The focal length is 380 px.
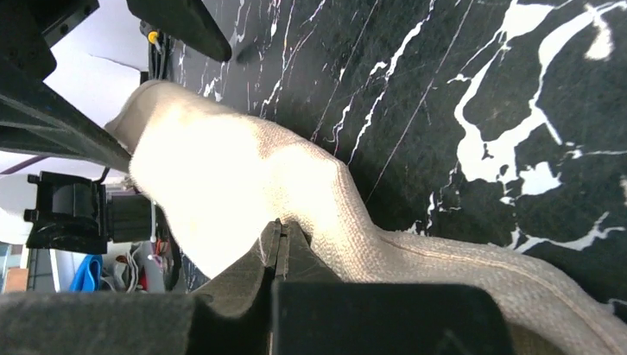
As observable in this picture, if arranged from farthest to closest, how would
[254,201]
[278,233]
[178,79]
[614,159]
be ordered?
[178,79] → [254,201] → [278,233] → [614,159]

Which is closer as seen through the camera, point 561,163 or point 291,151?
point 561,163

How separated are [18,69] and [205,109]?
76 mm

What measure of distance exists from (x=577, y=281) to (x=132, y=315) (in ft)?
0.252

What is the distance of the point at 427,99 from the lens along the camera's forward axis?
0.335ft

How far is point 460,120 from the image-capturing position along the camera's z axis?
0.093 meters

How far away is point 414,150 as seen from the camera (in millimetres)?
106

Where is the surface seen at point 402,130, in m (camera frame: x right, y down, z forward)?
(0.026, -0.014, 0.111)

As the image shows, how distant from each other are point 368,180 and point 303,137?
0.155 ft

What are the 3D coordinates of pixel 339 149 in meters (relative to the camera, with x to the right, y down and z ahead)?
(0.009, -0.010, 0.138)

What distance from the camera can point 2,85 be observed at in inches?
5.70

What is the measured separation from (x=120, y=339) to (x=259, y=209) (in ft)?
0.399

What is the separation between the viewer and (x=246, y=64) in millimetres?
221

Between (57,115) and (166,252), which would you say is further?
(166,252)

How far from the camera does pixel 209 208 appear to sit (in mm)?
172

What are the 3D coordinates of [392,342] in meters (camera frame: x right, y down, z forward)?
(0.006, 0.013, 0.030)

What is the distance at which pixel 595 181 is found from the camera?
0.069 metres

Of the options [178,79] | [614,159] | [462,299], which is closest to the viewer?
[462,299]

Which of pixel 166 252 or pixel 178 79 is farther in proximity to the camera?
pixel 166 252

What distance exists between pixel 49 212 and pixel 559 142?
1.502ft

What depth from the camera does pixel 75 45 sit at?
0.563 m

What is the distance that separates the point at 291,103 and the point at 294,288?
0.145 metres

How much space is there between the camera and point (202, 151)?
0.168 meters
